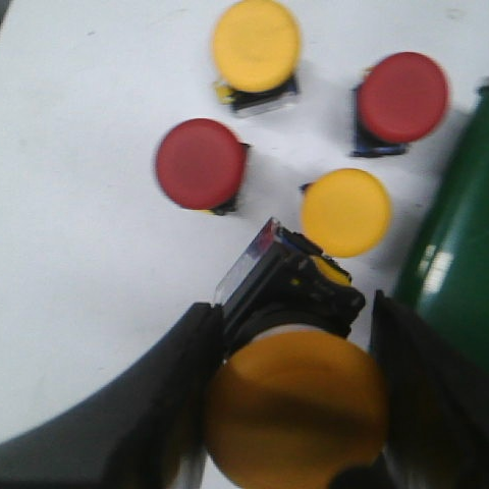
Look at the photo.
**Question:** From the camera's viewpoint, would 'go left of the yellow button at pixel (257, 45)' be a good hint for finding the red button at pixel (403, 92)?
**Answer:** no

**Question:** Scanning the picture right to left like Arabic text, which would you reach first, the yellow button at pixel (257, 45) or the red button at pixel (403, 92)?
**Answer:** the red button

